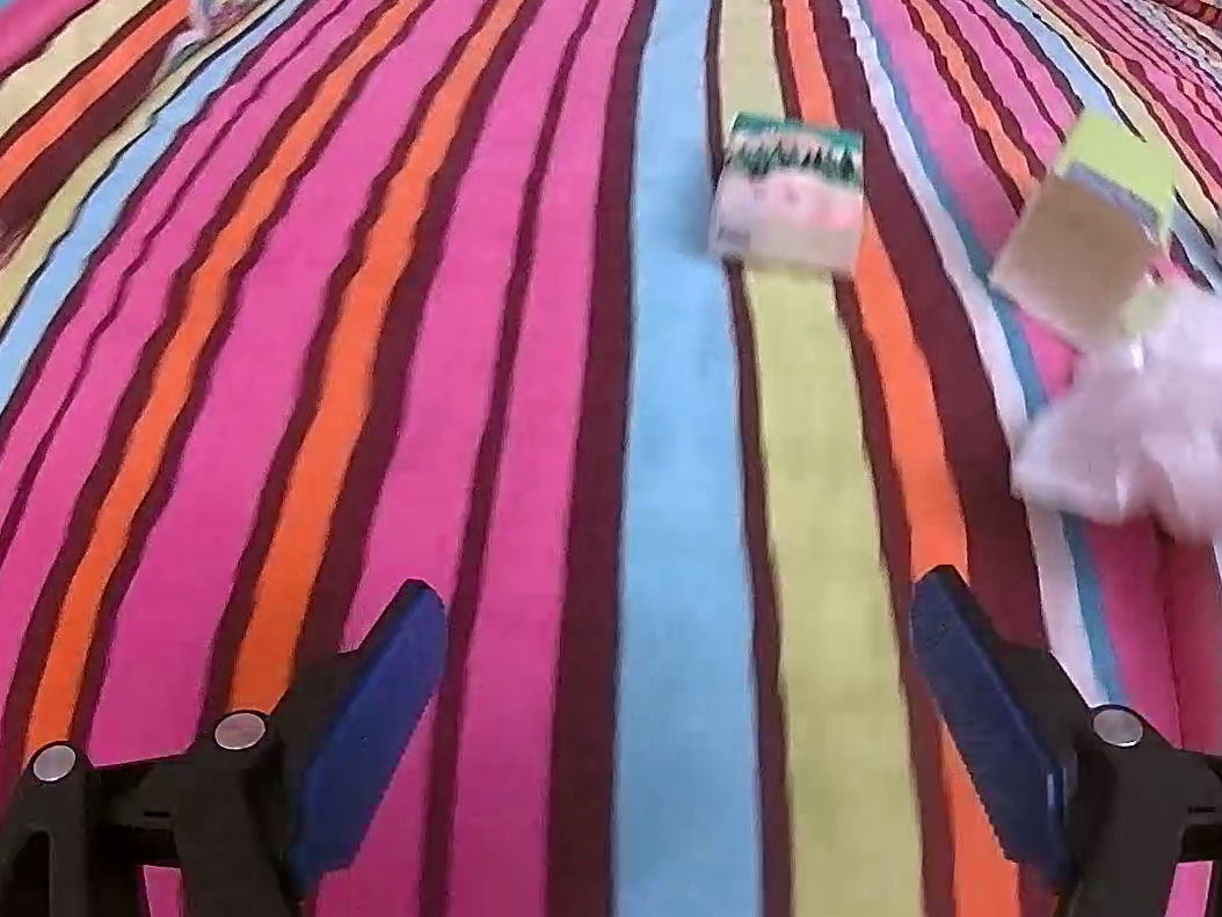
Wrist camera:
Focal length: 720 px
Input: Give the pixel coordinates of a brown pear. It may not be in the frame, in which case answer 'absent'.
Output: absent
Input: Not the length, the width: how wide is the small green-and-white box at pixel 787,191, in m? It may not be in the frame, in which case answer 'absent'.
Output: About 0.053 m, judging by the image.
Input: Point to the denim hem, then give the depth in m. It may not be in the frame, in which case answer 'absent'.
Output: absent
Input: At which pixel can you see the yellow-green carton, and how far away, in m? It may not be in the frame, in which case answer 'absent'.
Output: 1095,224, 0.212 m
